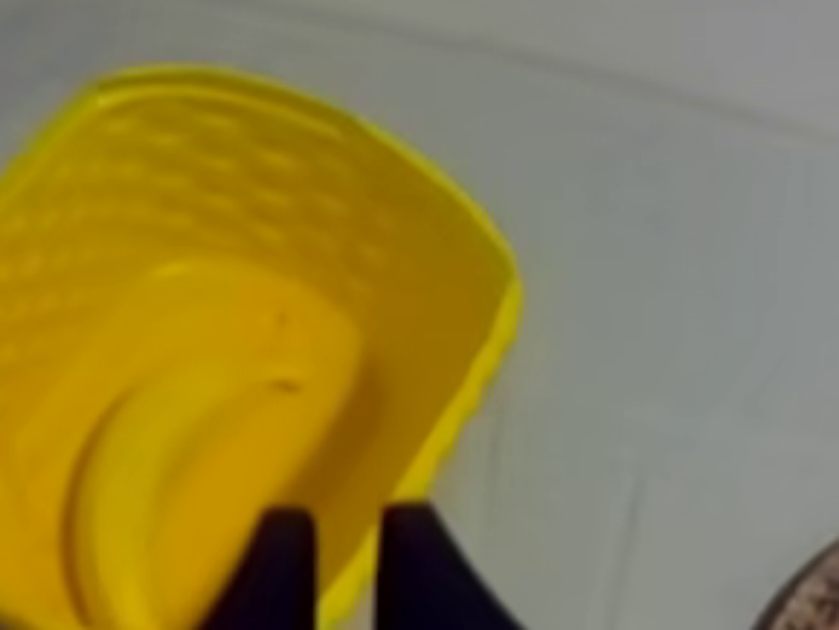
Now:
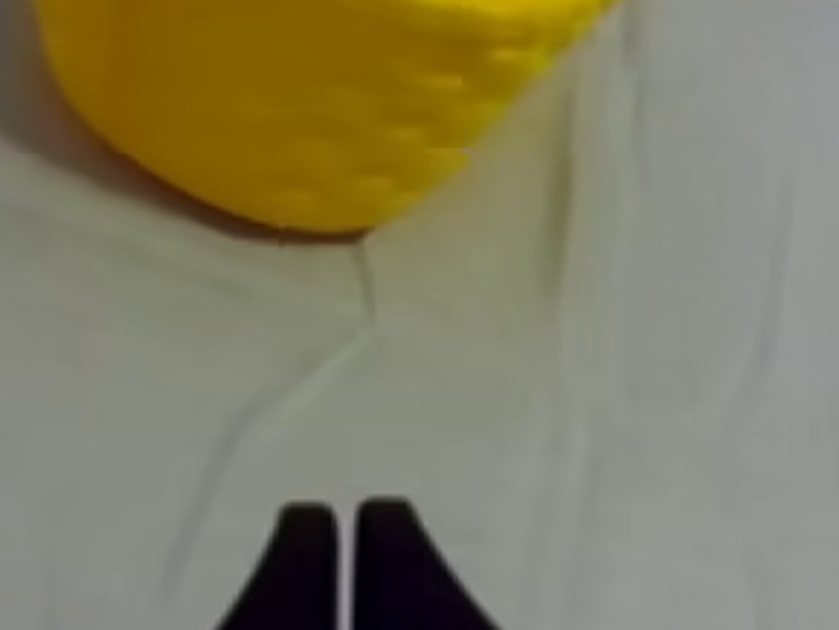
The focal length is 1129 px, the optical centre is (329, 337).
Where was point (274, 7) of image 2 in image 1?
out of view
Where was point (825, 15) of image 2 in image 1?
[708, 234]
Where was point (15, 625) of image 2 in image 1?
out of view
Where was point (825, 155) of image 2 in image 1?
[684, 437]
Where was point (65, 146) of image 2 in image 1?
out of view
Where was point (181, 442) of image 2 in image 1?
out of view
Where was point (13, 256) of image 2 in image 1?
out of view
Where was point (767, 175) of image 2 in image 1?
[617, 488]
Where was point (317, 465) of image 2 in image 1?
out of view
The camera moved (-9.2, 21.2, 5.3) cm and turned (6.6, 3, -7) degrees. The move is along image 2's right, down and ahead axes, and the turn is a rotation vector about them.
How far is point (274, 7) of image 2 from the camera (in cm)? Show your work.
In image 1: out of view, so can't triangulate
Depth: about 27.4 cm
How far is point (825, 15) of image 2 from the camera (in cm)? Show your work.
In image 1: (708, 234)
Lens distortion: too large to triangulate
Depth: about 55.4 cm
